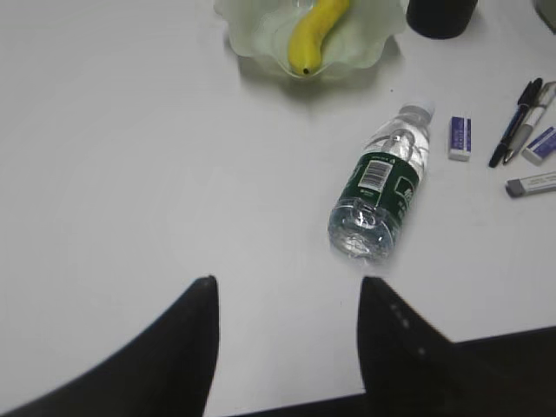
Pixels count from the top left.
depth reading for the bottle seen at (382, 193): 353 millimeters.
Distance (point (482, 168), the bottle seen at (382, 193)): 145 millimeters.
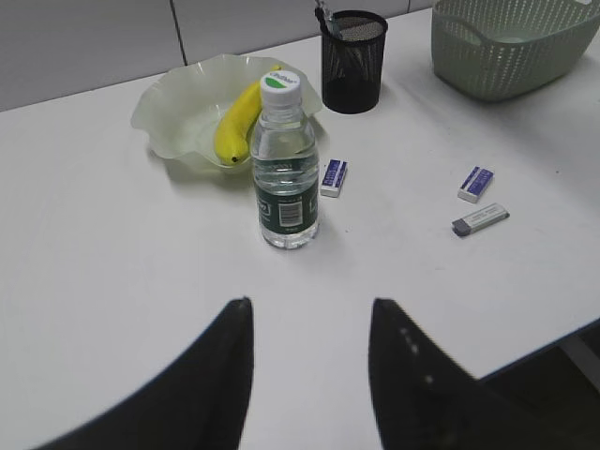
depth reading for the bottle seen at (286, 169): 367 millimeters.
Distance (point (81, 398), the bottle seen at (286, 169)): 235 millimeters.
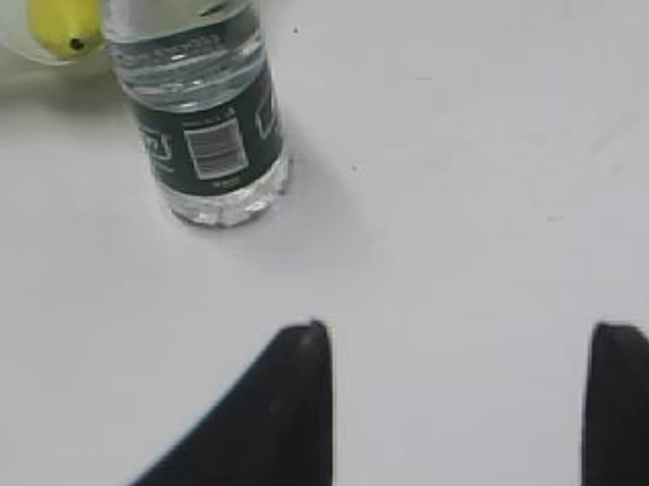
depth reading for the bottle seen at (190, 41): 359 millimeters.
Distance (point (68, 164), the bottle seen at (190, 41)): 148 millimeters.
